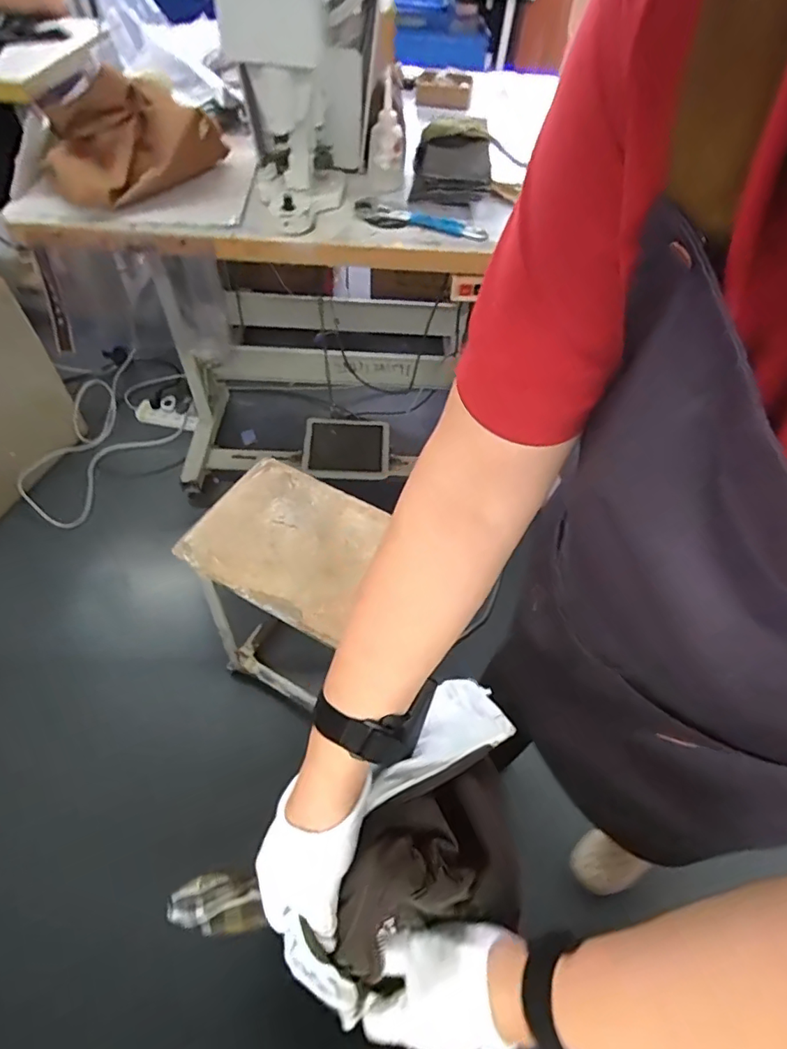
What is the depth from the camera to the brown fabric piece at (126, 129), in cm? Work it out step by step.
Opposite edges: (47, 153), (228, 153)
Real size across the line of sight ≈ 31.6 cm
Size in the image = 228 - 47 = 181 px
Focal length ≈ 530 px
Distance from the camera = focal length × real size / size in the image = 530 × 31.6 / 181 = 92.5 cm
